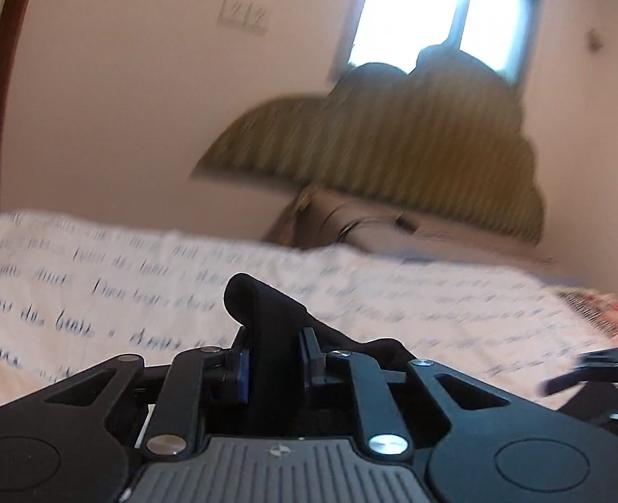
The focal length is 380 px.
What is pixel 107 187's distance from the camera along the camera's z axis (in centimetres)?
113.7

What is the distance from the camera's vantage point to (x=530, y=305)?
2.460 feet

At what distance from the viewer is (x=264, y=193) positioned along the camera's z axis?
1.341 meters

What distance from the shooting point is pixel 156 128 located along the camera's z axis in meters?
1.120

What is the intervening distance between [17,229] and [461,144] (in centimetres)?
165.7

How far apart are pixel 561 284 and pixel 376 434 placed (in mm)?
1635

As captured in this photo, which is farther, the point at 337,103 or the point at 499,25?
the point at 499,25

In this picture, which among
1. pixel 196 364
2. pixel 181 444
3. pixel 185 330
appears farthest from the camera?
pixel 185 330

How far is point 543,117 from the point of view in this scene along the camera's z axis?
175.1 centimetres

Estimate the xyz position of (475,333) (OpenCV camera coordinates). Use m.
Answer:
(0.264, 0.129, 0.543)

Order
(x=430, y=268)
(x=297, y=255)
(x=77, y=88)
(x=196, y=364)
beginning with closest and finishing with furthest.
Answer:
1. (x=196, y=364)
2. (x=297, y=255)
3. (x=430, y=268)
4. (x=77, y=88)

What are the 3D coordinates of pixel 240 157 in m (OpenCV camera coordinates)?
(-0.226, -0.316, 1.227)

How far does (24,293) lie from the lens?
275mm

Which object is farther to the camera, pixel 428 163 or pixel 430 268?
pixel 428 163

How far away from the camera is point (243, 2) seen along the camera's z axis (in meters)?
1.045

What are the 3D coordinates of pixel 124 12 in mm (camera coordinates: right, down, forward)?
(-572, -762, 917)

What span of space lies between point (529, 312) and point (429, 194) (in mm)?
973

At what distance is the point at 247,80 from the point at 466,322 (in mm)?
1014

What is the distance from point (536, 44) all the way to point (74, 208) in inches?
91.70

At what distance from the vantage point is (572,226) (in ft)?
6.465

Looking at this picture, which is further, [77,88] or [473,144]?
[473,144]

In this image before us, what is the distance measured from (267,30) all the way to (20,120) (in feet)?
2.949

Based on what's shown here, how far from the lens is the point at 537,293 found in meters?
0.851
